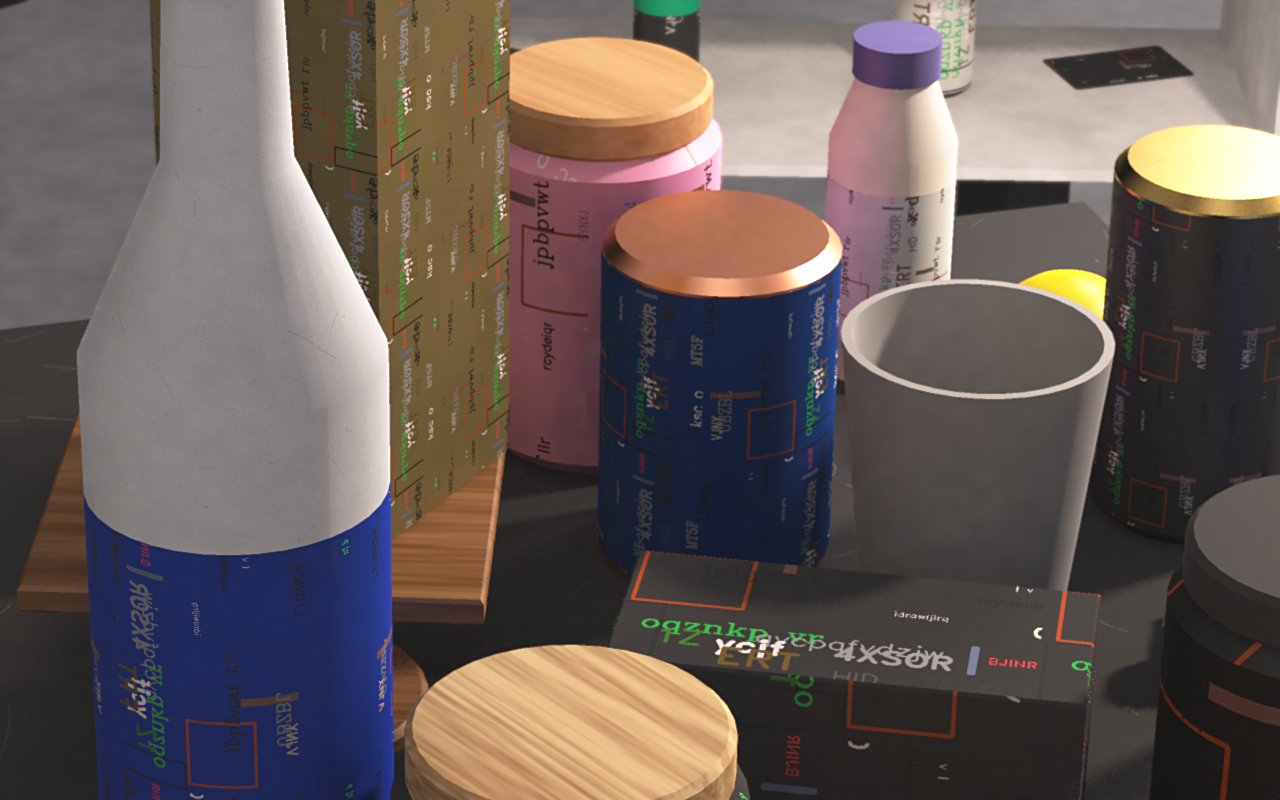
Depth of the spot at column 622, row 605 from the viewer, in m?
1.11 m.

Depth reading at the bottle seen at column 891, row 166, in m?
1.35 m.

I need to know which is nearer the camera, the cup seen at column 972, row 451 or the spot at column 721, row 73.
The cup seen at column 972, row 451.

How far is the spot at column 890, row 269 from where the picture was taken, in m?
1.37 m.

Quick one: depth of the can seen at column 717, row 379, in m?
1.22 m.

